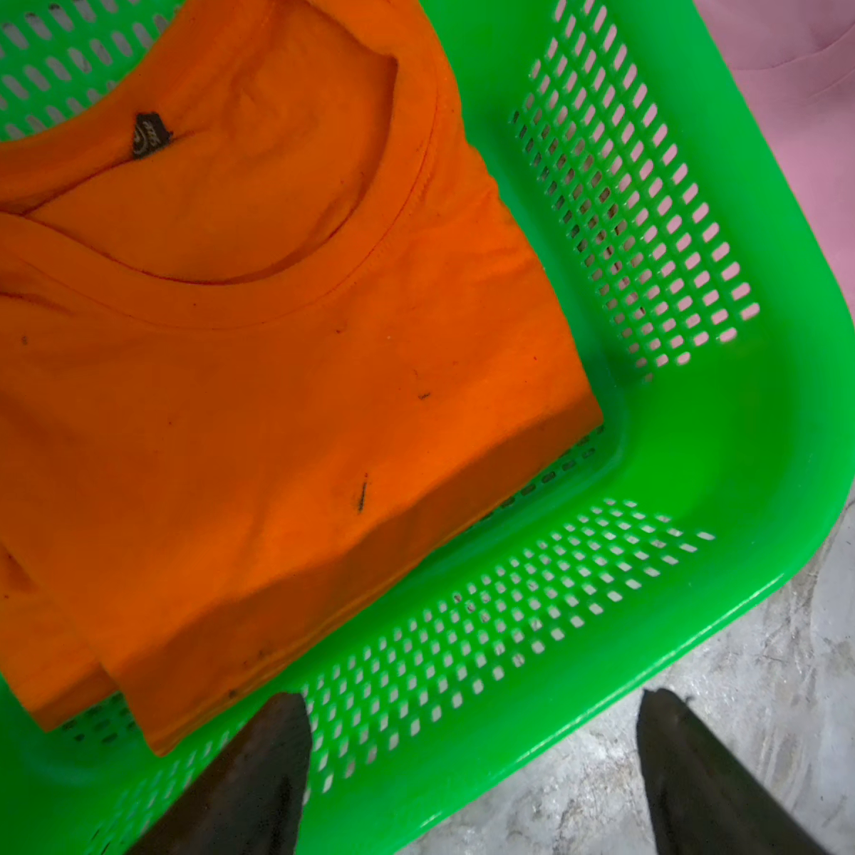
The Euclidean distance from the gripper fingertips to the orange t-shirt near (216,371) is 16.6 cm.
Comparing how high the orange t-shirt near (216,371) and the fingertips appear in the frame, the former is higher.
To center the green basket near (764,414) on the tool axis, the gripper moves 9.7 cm right and 2.2 cm up.
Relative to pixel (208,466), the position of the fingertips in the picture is lower.
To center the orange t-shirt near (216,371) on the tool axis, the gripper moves 10.7 cm left and 2.3 cm up.
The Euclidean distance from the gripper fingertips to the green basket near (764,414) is 13.3 cm.
